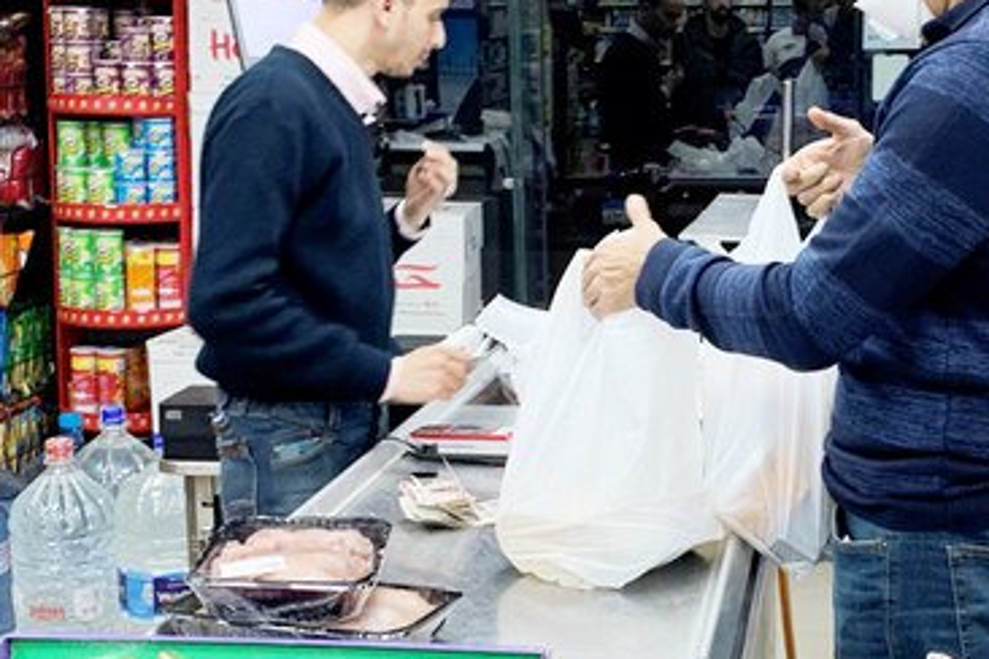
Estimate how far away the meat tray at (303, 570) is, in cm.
180.0
